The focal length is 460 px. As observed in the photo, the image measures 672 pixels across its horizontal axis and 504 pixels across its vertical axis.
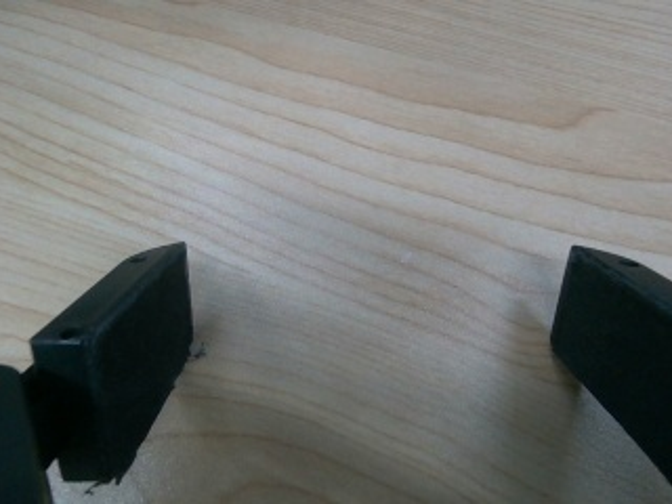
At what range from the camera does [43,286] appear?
0.11 meters

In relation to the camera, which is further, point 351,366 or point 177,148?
point 177,148

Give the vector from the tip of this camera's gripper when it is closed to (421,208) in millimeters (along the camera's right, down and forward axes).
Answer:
(15, -17, 5)

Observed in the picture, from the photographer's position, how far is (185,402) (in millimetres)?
95

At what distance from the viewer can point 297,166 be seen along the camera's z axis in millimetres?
123

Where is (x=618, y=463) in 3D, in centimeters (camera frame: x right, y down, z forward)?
(5.5, 4.1, 9.0)

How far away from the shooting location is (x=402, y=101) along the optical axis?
0.13 metres

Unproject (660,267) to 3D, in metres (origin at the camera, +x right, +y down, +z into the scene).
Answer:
(0.077, 0.004, 0.110)

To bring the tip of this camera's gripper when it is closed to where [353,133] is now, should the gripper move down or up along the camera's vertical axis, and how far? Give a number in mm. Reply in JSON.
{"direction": "up", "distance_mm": 40}

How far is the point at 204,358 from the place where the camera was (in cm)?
9.9

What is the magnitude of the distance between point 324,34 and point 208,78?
0.133 ft

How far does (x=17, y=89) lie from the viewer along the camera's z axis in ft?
0.45

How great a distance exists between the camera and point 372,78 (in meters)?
0.14

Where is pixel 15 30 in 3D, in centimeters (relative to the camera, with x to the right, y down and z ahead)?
(-10.7, -7.4, 14.9)

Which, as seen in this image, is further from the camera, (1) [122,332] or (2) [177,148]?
(2) [177,148]

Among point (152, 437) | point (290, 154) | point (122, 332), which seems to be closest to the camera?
point (122, 332)

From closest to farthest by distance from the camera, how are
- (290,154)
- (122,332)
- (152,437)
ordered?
(122,332)
(152,437)
(290,154)

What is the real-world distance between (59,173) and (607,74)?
0.533ft

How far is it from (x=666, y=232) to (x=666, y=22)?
0.08m

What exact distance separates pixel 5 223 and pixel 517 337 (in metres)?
0.13

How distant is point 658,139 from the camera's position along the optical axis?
12.8 cm

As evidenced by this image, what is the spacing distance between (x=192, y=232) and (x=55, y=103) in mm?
65

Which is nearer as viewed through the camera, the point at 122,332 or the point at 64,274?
the point at 122,332

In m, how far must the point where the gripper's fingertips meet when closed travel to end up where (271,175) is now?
0.04

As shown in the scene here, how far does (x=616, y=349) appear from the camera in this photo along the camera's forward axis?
0.07 metres

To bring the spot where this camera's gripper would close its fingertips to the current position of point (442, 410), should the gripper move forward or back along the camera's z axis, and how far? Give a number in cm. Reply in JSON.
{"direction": "back", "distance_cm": 1.8}

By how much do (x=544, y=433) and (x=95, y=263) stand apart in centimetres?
10.7
